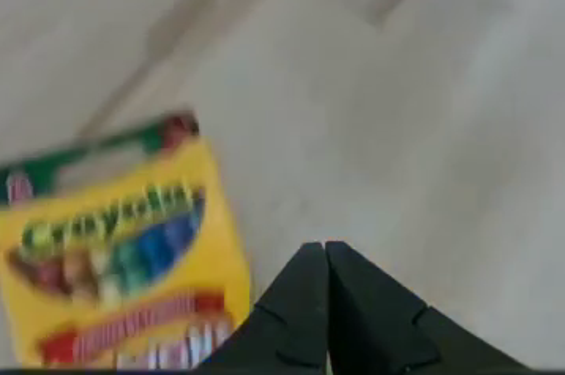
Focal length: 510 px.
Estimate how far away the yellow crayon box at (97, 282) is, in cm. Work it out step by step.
Physical size ≈ 6.6 cm
Opposite edges: (7, 310), (237, 240)
Size in the image = √((237 − 7)² + (310 − 240)²) = 240 px
Depth = focal length × physical size ÷ size in the image = 510 × 6.6 ÷ 240 = 14.0 cm
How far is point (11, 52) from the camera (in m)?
0.174
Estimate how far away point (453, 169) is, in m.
0.183
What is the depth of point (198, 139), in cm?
17.3
